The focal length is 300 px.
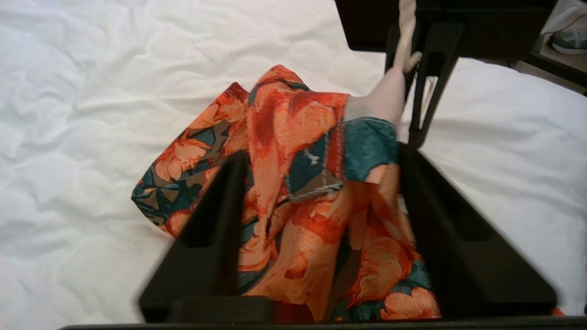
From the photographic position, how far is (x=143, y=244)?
338 millimetres

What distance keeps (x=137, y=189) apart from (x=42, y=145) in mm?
173

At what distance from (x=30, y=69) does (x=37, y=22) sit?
0.110m

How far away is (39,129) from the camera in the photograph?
1.286 ft

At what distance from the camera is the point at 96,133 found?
15.35 inches

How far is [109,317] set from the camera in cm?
31.9

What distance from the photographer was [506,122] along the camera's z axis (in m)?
0.392

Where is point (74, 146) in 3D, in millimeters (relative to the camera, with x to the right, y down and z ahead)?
(-280, -28, 381)

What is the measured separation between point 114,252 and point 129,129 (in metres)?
0.158

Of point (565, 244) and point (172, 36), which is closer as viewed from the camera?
point (565, 244)

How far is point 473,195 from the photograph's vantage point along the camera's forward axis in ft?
1.176

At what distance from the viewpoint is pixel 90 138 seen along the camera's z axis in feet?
1.268

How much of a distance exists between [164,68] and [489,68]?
48.5cm

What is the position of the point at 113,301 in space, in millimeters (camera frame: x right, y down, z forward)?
(-196, 147, 324)

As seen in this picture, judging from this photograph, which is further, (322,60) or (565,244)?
(322,60)

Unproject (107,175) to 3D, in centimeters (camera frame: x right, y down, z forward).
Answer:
(-22.9, 0.9, 36.6)

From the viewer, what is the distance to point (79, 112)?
15.85 inches

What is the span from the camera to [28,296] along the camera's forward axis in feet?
1.068

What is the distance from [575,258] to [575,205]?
0.066 metres

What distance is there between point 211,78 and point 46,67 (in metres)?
0.245
